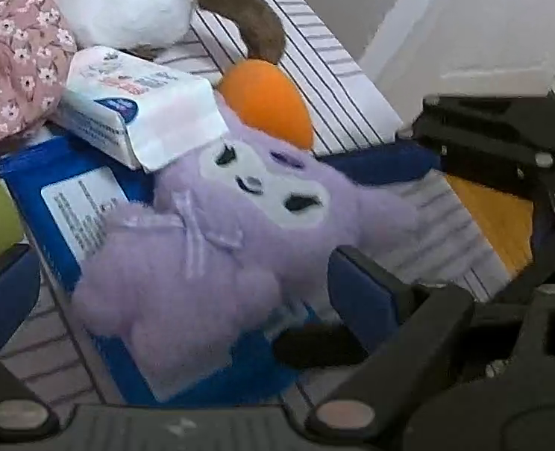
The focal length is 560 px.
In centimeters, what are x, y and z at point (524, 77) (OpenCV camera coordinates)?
(69.2, -37.0, 139.2)

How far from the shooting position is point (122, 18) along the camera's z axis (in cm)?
22.4

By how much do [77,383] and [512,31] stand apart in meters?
1.222

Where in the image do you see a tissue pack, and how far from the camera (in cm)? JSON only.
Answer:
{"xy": [135, 102], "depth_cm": 18.0}

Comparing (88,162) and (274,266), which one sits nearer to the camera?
(274,266)

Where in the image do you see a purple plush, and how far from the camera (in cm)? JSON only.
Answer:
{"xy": [232, 245], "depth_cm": 17.0}

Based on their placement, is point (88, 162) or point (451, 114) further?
point (451, 114)

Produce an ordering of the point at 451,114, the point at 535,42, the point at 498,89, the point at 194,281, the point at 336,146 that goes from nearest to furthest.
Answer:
the point at 194,281 → the point at 451,114 → the point at 336,146 → the point at 535,42 → the point at 498,89

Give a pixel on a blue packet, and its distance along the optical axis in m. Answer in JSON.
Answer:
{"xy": [69, 199], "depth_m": 0.196}

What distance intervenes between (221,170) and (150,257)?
4.1 cm

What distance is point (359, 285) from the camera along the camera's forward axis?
0.133m

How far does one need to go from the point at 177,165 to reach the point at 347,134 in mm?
136

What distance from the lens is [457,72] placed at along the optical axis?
3.878 ft

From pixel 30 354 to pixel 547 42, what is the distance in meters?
1.444

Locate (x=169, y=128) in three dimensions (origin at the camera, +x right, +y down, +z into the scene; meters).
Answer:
(-0.037, -0.033, 0.186)

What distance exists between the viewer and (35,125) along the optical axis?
0.602 feet

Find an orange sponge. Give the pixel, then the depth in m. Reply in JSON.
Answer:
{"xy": [265, 102], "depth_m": 0.239}

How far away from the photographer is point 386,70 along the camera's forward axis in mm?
1040

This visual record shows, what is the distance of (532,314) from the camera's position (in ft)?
0.312

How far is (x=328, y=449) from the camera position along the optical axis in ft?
0.192

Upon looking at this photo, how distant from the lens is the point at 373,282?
0.126 metres
